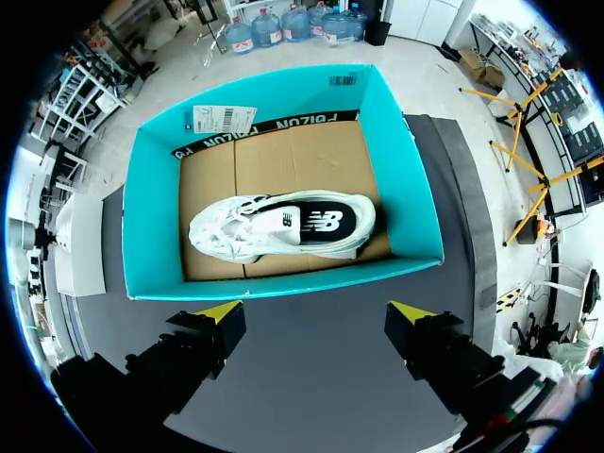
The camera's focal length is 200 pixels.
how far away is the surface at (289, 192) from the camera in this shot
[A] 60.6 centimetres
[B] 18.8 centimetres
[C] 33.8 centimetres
[C] 33.8 centimetres
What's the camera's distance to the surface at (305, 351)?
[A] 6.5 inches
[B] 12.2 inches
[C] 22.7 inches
[B] 12.2 inches
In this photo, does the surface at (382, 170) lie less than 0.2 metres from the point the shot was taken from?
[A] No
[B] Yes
[A] No
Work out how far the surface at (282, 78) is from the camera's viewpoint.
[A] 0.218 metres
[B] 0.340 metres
[A] 0.218 metres
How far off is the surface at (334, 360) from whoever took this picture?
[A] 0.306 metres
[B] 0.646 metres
[A] 0.306 metres
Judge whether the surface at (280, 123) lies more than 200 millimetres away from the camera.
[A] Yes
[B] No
[A] Yes
